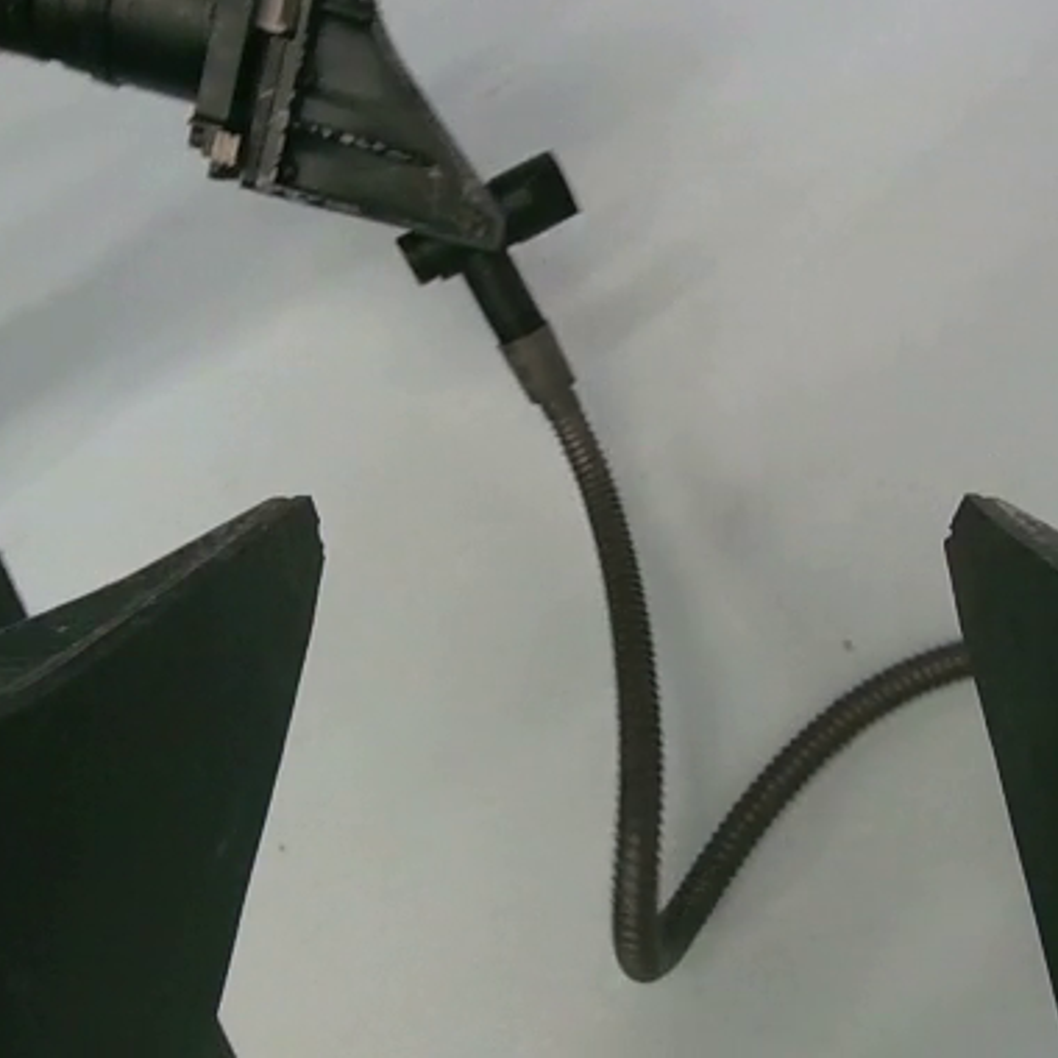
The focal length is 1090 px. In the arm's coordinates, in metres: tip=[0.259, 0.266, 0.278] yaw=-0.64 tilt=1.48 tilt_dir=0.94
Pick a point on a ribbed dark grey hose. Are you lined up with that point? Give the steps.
Ribbed dark grey hose: pixel (650, 934)
Going straight down, the gripper lands at: (741, 874)
Offset right in the picture ≈ -0.028 m
Offset up in the picture ≈ -0.020 m
Picture right, in the arm's axes = (cos(yaw), sin(yaw)) = (cos(-0.64), sin(-0.64)) = (0.802, -0.597)
Picture up, in the arm's axes = (-sin(yaw), cos(yaw)) = (0.597, 0.802)
Move = offset right × picture right + offset up × picture up = -0.028 × (0.802, -0.597) + (-0.020) × (0.597, 0.802) = (-0.034, 0.001) m
Goal = tip + move = (0.259, 0.266) + (-0.034, 0.001) = (0.225, 0.267) m
Distance to move = √((-0.034)² + 0.001²) = 0.034 m
Lined up (within 0.02 m)? 0.034 ≥ 0.02, so no
